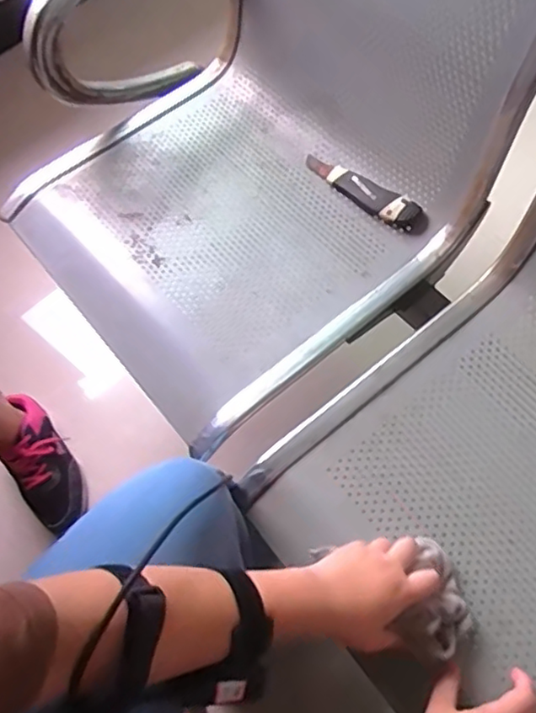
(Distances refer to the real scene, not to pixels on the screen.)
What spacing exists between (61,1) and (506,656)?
0.950 m

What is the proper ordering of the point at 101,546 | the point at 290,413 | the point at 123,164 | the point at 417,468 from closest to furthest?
the point at 101,546
the point at 417,468
the point at 290,413
the point at 123,164

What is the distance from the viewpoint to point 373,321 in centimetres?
77.6

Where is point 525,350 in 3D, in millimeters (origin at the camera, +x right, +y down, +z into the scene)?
(304, -7, 711)

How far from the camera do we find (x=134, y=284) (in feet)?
2.713

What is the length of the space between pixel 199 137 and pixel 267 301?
0.334 m

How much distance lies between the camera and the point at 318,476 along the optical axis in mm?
681

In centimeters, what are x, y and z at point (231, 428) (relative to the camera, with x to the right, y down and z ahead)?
(-4.2, 8.3, 71.4)

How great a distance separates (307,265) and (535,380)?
0.317m

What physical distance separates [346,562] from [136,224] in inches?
22.13

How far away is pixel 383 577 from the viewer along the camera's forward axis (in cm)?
53.5

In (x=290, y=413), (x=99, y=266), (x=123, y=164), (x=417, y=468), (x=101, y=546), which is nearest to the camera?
(x=101, y=546)

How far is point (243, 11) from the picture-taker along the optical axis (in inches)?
36.95

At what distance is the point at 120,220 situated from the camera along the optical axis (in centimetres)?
88.8

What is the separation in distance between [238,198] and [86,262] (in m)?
0.232

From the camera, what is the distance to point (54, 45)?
33.52 inches

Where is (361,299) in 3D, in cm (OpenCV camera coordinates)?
(11.9, -7.3, 77.0)

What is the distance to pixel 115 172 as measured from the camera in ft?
3.041

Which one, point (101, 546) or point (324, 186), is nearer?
point (101, 546)

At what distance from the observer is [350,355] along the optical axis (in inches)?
30.33

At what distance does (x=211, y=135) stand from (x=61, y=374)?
1.041 meters

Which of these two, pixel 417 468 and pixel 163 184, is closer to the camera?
pixel 417 468

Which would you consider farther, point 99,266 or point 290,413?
point 99,266
